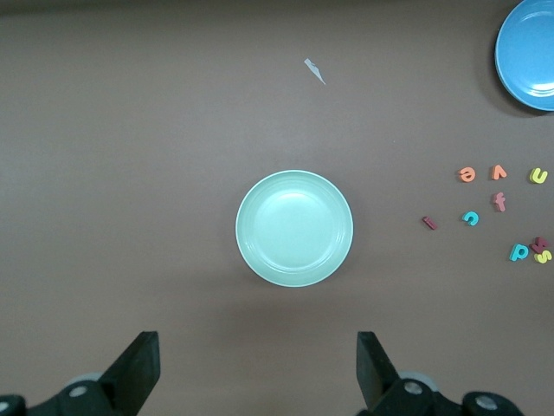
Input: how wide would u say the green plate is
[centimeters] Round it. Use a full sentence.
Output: The physical width of the green plate comes out to 20cm.
